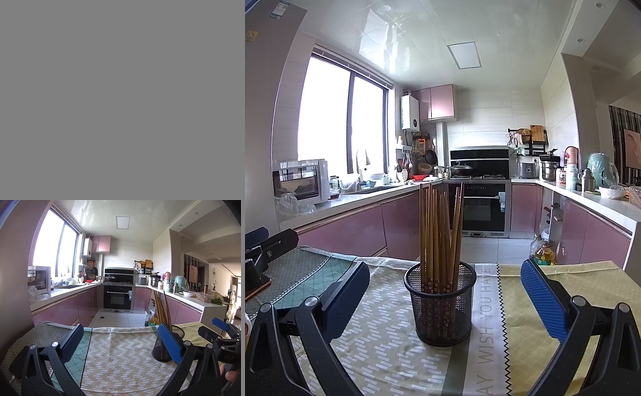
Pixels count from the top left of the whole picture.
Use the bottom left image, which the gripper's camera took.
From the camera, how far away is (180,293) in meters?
1.20

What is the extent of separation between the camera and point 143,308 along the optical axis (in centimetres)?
257.5

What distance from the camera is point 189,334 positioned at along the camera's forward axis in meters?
0.34

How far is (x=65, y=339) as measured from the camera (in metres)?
0.07

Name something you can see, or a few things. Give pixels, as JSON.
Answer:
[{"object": "phone", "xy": [18, 364]}]

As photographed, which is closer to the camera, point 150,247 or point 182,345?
point 182,345

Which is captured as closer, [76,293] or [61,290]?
[61,290]

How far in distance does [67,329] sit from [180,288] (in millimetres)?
1808

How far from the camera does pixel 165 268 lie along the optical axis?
6.425 ft

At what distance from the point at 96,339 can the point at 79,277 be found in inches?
85.35

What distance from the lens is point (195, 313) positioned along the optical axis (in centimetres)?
65.5

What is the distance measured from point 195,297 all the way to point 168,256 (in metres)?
1.23

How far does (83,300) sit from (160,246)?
7.606 ft

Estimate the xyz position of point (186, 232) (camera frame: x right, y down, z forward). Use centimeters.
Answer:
(171.4, -168.2, 149.0)

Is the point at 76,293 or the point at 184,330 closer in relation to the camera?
the point at 184,330

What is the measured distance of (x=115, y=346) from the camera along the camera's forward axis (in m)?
0.29

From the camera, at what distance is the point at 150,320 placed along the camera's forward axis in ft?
5.39

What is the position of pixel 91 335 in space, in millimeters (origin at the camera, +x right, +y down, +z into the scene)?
(-119, 151, 337)
